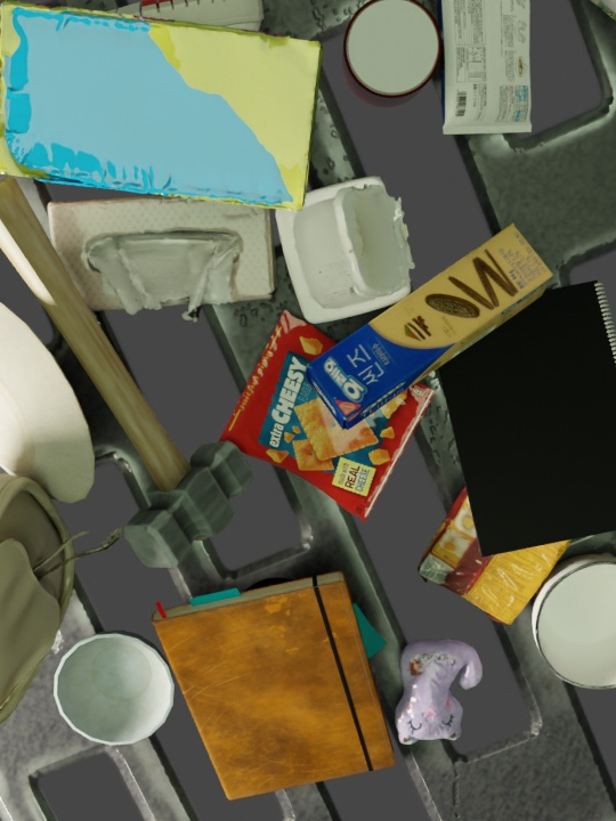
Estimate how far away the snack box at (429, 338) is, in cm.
84.4
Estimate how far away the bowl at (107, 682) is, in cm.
94.2
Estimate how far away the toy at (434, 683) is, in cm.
94.6
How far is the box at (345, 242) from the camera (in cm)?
82.1
